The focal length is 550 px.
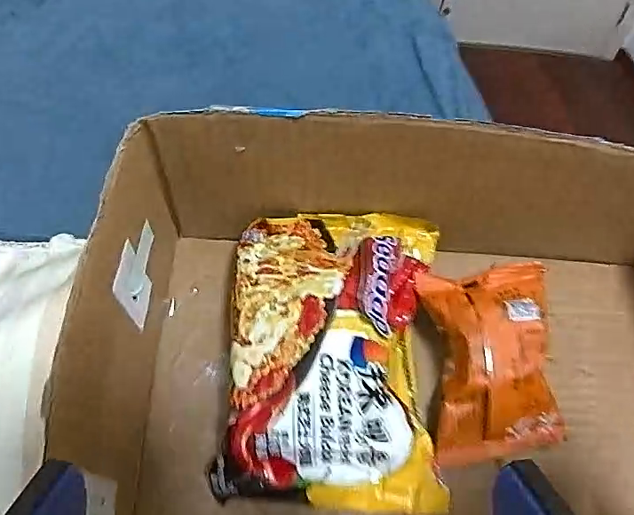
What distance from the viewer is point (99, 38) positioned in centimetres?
97.0

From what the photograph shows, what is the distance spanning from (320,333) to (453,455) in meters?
0.10

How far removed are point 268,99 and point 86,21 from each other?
47.0 cm

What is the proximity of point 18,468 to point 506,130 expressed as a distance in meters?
0.32

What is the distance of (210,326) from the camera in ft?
1.03

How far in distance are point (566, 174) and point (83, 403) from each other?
0.27 metres

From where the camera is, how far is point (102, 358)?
233 mm

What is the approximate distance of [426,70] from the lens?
3.095 feet

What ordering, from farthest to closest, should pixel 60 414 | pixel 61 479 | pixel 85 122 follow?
pixel 85 122, pixel 60 414, pixel 61 479

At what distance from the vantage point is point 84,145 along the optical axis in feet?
2.73

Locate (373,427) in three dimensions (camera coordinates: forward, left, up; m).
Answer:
(0.254, -0.028, -0.082)

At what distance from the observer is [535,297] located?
29.4 cm

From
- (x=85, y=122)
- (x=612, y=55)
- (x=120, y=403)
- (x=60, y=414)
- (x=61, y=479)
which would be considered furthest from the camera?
(x=612, y=55)

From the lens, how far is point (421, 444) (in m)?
0.26

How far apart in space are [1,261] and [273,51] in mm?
690

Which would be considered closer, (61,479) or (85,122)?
(61,479)

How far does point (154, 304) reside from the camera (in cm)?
29.9

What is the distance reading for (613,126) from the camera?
5.621ft

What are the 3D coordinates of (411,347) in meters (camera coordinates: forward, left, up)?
(0.314, -0.056, -0.052)

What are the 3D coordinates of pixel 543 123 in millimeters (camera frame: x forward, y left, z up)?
(1655, -748, 451)

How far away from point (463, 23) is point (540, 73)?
330 mm

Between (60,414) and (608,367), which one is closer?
(60,414)

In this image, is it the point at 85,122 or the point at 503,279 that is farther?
the point at 85,122
